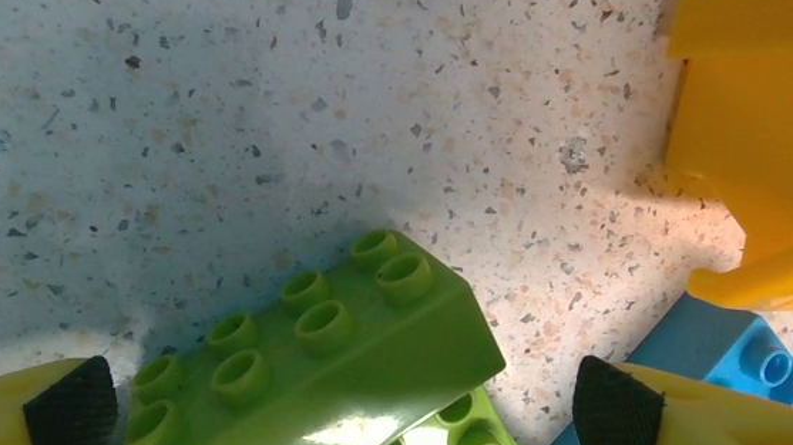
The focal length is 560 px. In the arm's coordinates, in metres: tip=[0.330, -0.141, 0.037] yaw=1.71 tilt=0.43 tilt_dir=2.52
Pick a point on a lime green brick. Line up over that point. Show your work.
Lime green brick: at (311, 364)
Going straight down, the gripper lands at: (344, 388)
Error right in the image ≈ -0.006 m
Error up in the image ≈ 0.006 m
Image right, in the arm's axes = (cos(yaw), sin(yaw)) = (cos(1.71), sin(1.71)) = (-0.139, 0.990)
Image up, in the arm's axes = (-sin(yaw), cos(yaw)) = (-0.990, -0.139)
Move = error right × image right + error up × image up = -0.006 × (-0.139, 0.990) + 0.006 × (-0.990, -0.139) = (-0.005, -0.007) m
Goal = tip + move = (0.330, -0.141) + (-0.005, -0.007) = (0.325, -0.148) m
Distance to move = √((-0.005)² + (-0.007)²) = 0.009 m
Already lined up (within 0.02 m)? 0.009 < 0.02, so yes
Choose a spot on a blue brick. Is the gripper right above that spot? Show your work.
Blue brick: at (722, 349)
Going straight down, the gripper lands at: (344, 388)
Error right in the image ≈ 0.094 m
Error up in the image ≈ -0.010 m, ignoring height (the point only appears above the landing spot because of the viewpoint)
Image right, in the arm's axes = (cos(yaw), sin(yaw)) = (cos(1.71), sin(1.71)) = (-0.139, 0.990)
Image up, in the arm's axes = (-sin(yaw), cos(yaw)) = (-0.990, -0.139)
Move = error right × image right + error up × image up = 0.094 × (-0.139, 0.990) + (-0.010) × (-0.990, -0.139) = (-0.003, 0.094) m
Goal = tip + move = (0.330, -0.141) + (-0.003, 0.094) = (0.327, -0.047) m
Distance to move = √((-0.003)² + 0.094²) = 0.094 m
Lined up (within 0.02 m)? 0.094 ≥ 0.02, so no
